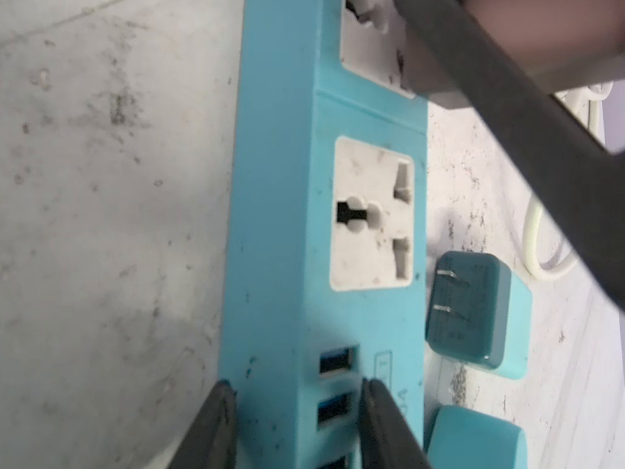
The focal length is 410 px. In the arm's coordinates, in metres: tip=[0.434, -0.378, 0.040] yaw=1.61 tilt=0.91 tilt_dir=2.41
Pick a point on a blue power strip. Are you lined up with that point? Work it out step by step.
Blue power strip: at (308, 337)
Going straight down, the gripper lands at: (297, 410)
Offset right in the picture ≈ -0.005 m (measured parallel to the ground, though from here the point appears right of the landing spot)
Offset up in the picture ≈ 0.017 m
Picture right, in the arm's axes = (cos(yaw), sin(yaw)) = (cos(1.61), sin(1.61)) = (-0.039, 0.999)
Picture up, in the arm's axes = (-sin(yaw), cos(yaw)) = (-0.999, -0.039)
Move = offset right × picture right + offset up × picture up = -0.005 × (-0.039, 0.999) + 0.017 × (-0.999, -0.039) = (-0.017, -0.006) m
Target = tip + move = (0.434, -0.378) + (-0.017, -0.006) = (0.417, -0.384) m
Length of the move = √((-0.017)² + (-0.006)²) = 0.018 m
Lined up (within 0.02 m)? 0.018 < 0.02, so yes
